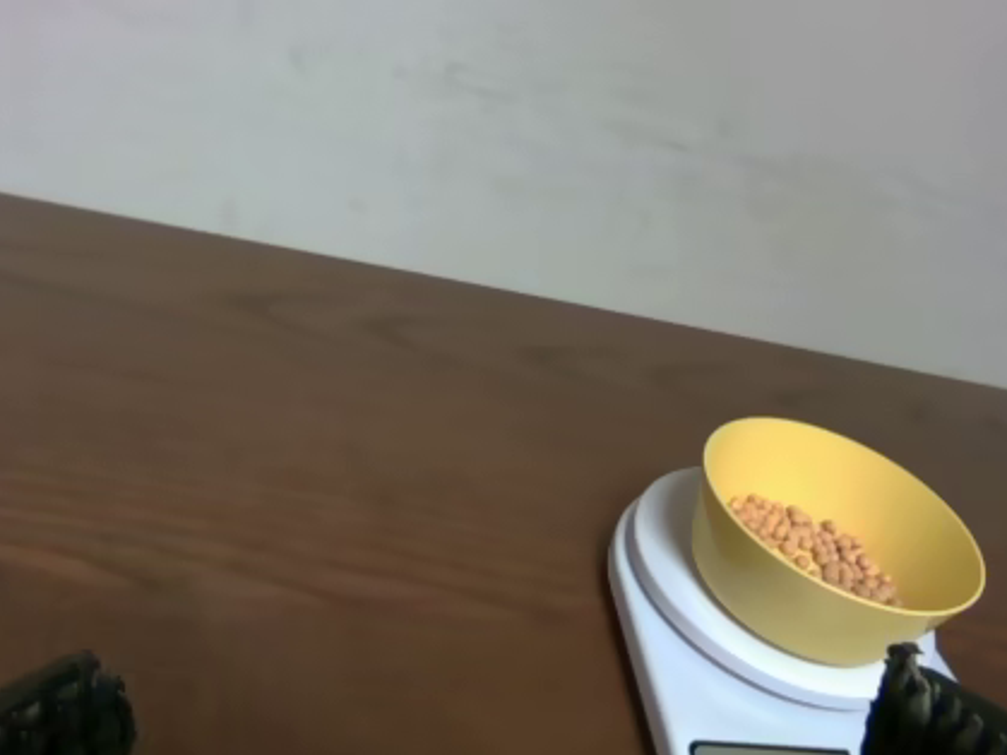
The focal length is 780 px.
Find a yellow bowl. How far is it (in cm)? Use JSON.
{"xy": [775, 458], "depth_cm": 36.9}
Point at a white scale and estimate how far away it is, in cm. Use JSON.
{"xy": [758, 712], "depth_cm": 29.4}
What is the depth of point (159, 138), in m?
0.528
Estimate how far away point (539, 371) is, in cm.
52.7
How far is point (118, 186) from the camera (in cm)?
54.2
